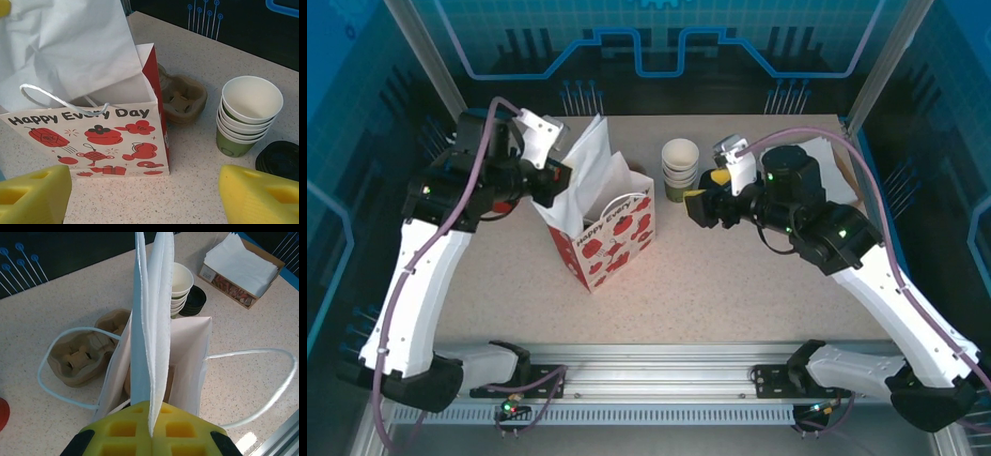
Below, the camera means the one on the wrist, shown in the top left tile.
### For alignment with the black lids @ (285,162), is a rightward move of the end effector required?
Yes

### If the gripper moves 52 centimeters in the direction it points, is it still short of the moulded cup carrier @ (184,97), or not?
No

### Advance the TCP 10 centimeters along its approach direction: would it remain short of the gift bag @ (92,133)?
Yes

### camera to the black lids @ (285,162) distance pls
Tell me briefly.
Relative to the camera, the black lids @ (285,162) sits at a depth of 39.0 centimeters.

